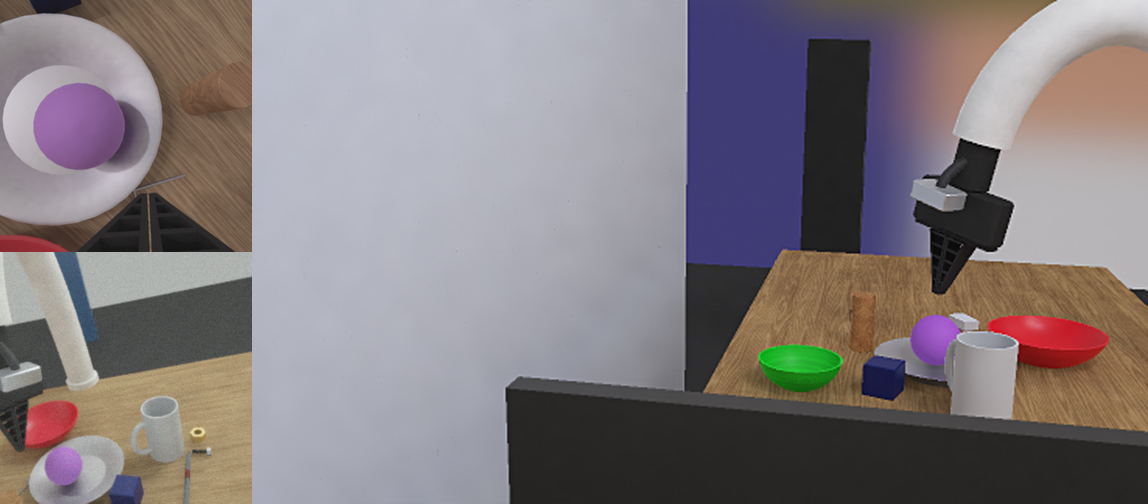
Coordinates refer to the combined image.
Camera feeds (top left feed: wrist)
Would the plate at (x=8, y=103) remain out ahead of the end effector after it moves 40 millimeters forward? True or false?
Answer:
true
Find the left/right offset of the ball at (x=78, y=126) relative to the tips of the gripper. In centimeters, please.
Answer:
left 4.4
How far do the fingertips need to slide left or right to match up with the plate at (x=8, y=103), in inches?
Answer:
left 4.8
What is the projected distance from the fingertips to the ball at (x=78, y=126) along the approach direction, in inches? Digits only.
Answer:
0.4
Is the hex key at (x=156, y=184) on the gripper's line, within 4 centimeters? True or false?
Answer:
true
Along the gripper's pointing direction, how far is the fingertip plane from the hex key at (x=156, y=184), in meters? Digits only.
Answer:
0.086
